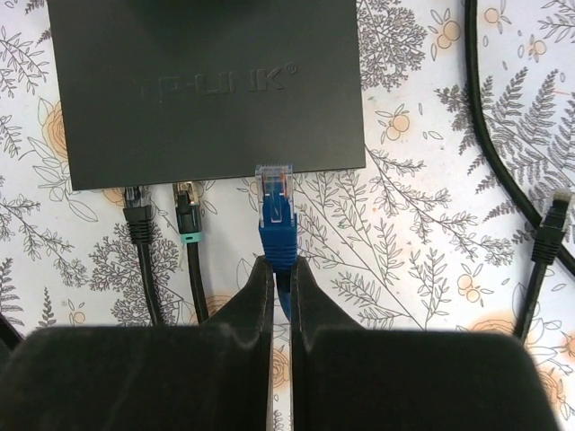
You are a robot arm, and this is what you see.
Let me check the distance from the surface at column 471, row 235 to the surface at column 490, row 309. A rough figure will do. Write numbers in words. five centimetres
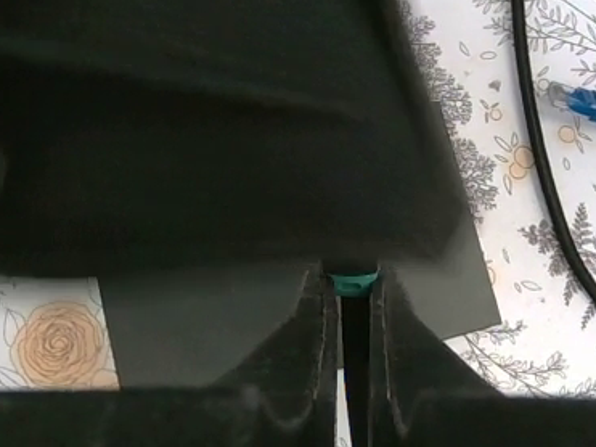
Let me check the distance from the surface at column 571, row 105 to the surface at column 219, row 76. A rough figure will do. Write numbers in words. twenty-four centimetres
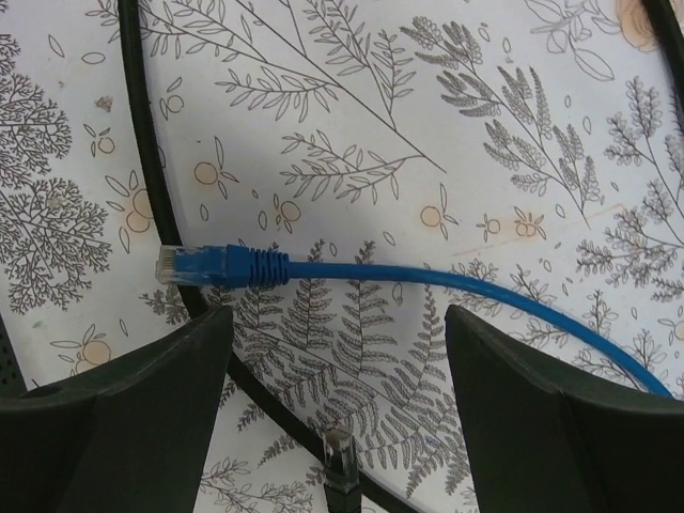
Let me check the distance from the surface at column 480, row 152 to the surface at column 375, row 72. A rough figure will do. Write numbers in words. five centimetres
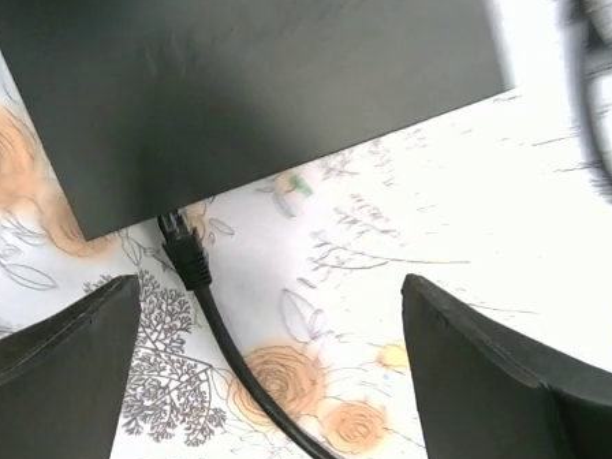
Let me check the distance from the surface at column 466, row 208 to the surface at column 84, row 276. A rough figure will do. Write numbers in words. sixteen centimetres
